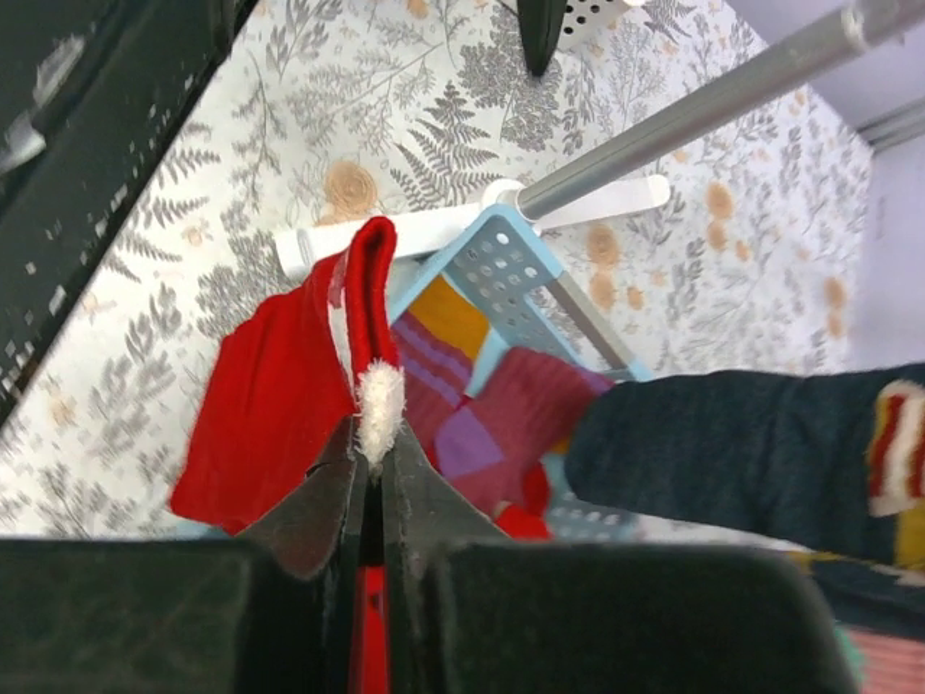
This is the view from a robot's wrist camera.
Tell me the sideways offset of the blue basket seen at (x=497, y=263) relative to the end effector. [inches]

Close to 3.2 in to the right.

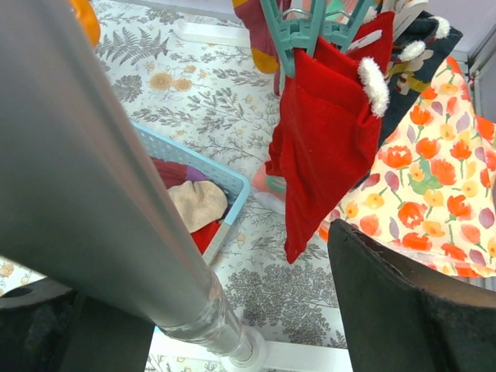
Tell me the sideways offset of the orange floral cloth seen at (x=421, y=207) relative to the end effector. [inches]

Close to 9.6 in to the right.

